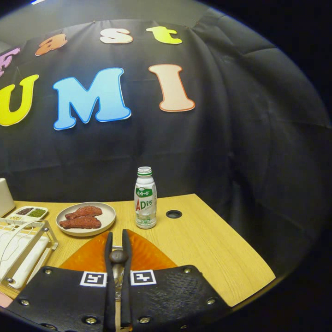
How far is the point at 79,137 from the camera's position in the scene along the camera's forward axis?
0.528 meters

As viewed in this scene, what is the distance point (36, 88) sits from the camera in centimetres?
42.6

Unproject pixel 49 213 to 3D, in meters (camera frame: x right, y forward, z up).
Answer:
(-0.432, 0.422, -0.215)

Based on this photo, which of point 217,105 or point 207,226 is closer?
point 207,226

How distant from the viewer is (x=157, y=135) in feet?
1.998

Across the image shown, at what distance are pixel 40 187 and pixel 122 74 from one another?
0.703 m

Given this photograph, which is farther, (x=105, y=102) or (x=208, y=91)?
(x=208, y=91)

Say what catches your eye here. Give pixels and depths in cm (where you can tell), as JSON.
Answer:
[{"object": "desk", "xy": [211, 249], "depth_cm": 30.2}, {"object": "spoon", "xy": [118, 256]}]

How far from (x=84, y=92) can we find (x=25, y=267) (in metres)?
0.730

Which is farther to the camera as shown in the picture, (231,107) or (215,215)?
(231,107)

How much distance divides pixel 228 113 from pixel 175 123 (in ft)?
0.996

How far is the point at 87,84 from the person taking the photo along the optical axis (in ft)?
1.640

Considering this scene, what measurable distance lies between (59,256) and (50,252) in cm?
3.1

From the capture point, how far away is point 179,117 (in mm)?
623

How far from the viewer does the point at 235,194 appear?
2.340 feet

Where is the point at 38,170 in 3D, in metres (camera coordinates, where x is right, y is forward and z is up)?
(-0.550, 0.490, -0.015)

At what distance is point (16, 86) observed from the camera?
0.376m

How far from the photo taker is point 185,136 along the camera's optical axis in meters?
0.642
